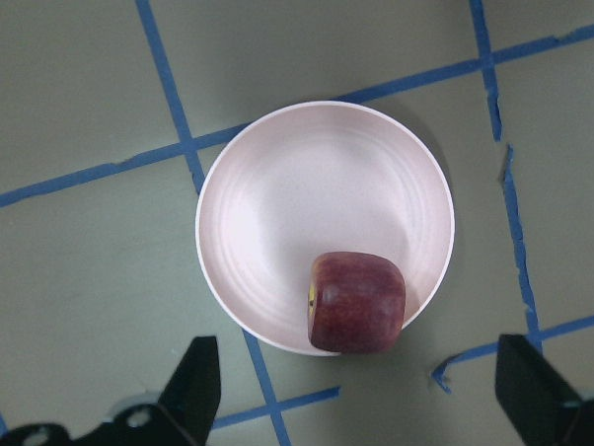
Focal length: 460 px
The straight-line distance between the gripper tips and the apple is 15.1 centimetres.
